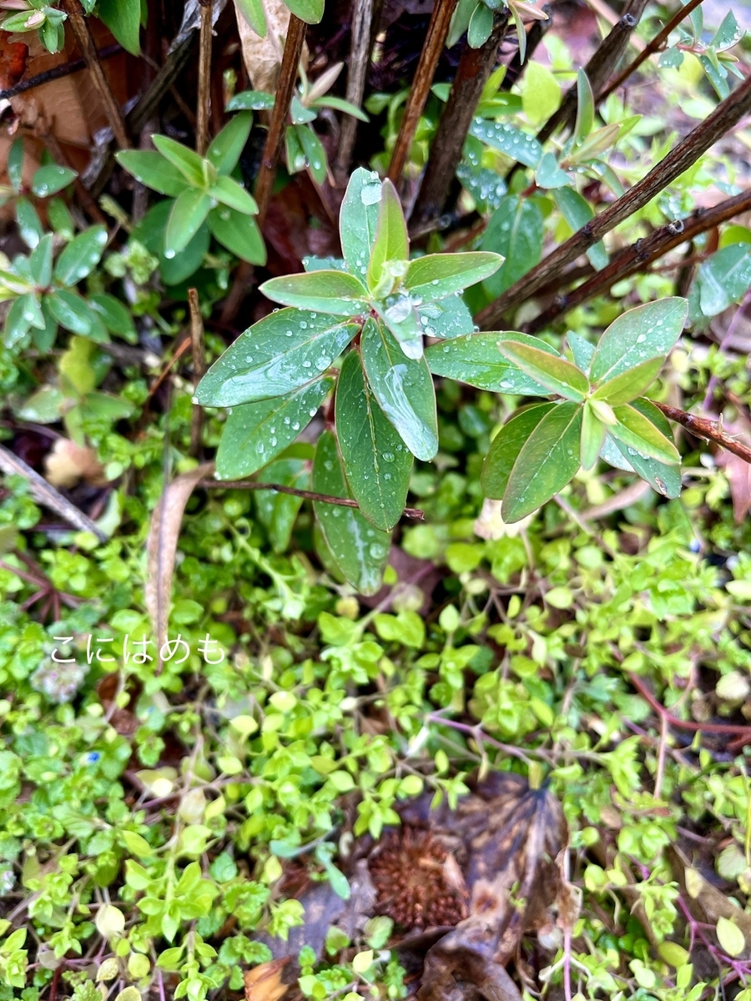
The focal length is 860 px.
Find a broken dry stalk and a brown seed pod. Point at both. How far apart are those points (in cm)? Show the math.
Broken dry stalk: pixel (455, 124), depth ≈ 24.3 cm
Brown seed pod: pixel (416, 880), depth ≈ 25.9 cm
Difference in the image plane ≈ 22.1 cm
Depth difference = 25.9 - 24.3 = 1.6 cm
Total distance = √(difference in the image plane² + depth difference²) = √(22.1² + 1.6²) = 22.2 cm
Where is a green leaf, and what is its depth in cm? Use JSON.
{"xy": [370, 450], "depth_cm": 20.9}
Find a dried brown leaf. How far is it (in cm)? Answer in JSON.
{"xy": [167, 546], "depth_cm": 26.5}
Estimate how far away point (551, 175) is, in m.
0.232
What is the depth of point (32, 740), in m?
0.251
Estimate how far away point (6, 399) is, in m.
0.286
